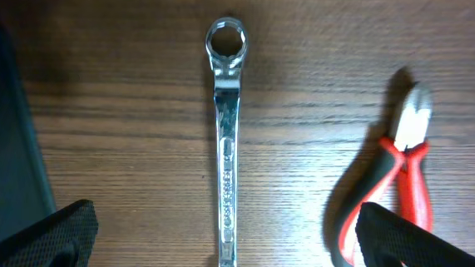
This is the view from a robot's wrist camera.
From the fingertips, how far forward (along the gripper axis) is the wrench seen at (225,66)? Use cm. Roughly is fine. Roughly 4 cm ahead of the tips.
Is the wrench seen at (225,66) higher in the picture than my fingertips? Yes.
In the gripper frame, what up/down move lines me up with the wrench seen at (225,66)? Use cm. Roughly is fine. The gripper should go 4 cm up.
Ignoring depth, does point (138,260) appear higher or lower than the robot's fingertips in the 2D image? In the 2D image, point (138,260) appears lower than the robot's fingertips.
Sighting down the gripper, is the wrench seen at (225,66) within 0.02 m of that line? No
